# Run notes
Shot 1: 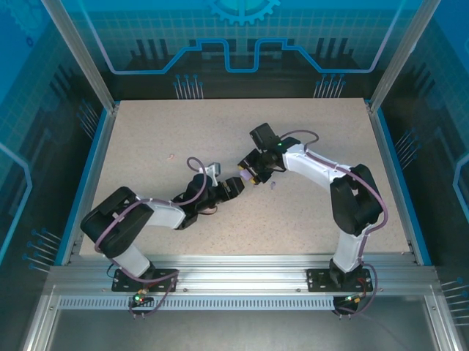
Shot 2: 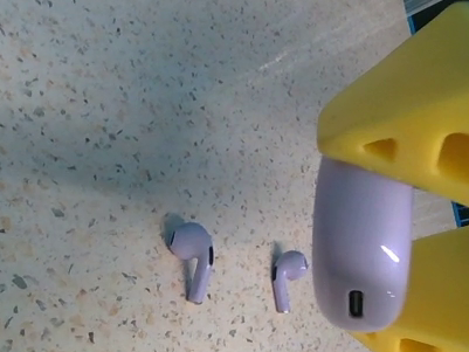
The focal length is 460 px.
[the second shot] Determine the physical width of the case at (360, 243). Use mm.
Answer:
19 mm.
